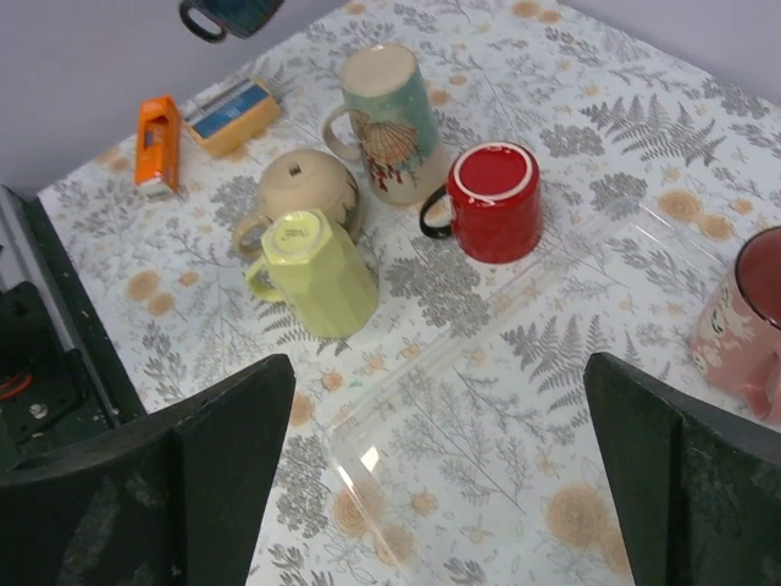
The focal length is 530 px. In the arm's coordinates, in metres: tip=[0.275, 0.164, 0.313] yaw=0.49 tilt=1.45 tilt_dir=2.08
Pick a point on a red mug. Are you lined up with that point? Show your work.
Red mug: at (492, 188)
Spot straight below the gripper: (501, 537)
Gap right in the image ≈ 0.013 m
Gap up in the image ≈ 0.265 m
Image right, in the arm's axes = (cos(yaw), sin(yaw)) = (cos(0.49), sin(0.49)) = (0.882, 0.471)
Image up, in the arm's axes = (-sin(yaw), cos(yaw)) = (-0.471, 0.882)
Move = gap right · image right + gap up · image up = 0.013 · (0.882, 0.471) + 0.265 · (-0.471, 0.882) = (-0.113, 0.240) m
Target = tip + move = (0.275, 0.164) + (-0.113, 0.240) = (0.162, 0.404) m
Distance to move = √((-0.113)² + 0.240²) = 0.265 m
Lined up (within 0.02 m)? 0.265 ≥ 0.02, so no
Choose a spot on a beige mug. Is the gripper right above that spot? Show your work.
Beige mug: at (309, 182)
Spot straight below the gripper: (501, 537)
Gap right in the image ≈ -0.156 m
Gap up in the image ≈ 0.295 m
Image right, in the arm's axes = (cos(yaw), sin(yaw)) = (cos(0.49), sin(0.49)) = (0.882, 0.471)
Image up, in the arm's axes = (-sin(yaw), cos(yaw)) = (-0.471, 0.882)
Move = gap right · image right + gap up · image up = -0.156 · (0.882, 0.471) + 0.295 · (-0.471, 0.882) = (-0.277, 0.187) m
Target = tip + move = (0.275, 0.164) + (-0.277, 0.187) = (-0.002, 0.351) m
Distance to move = √((-0.277)² + 0.187²) = 0.334 m
Lined up (within 0.02 m)? 0.334 ≥ 0.02, so no
